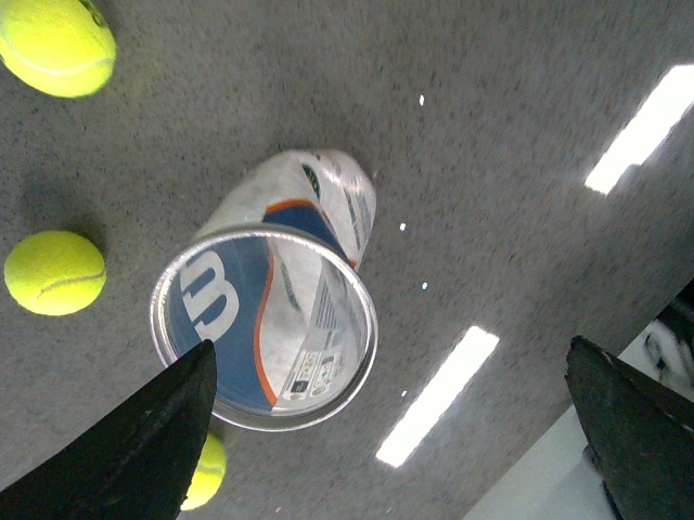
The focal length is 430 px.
To line the gripper up with the can seen at (266, 313), it needs to move 0.039 m left.
The range from the camera to the can seen at (266, 313) is 0.165 m.
